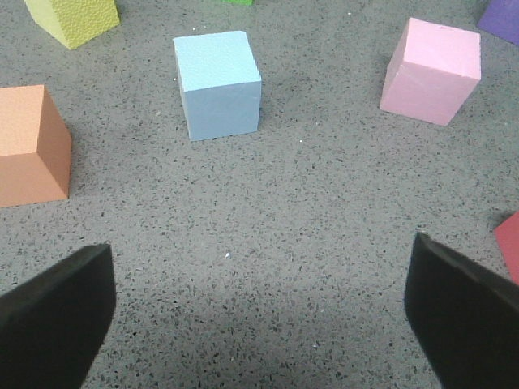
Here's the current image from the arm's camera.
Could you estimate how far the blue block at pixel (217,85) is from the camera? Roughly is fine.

Somewhere near 295 mm.

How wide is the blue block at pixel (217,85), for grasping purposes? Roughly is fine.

roughly 61 mm

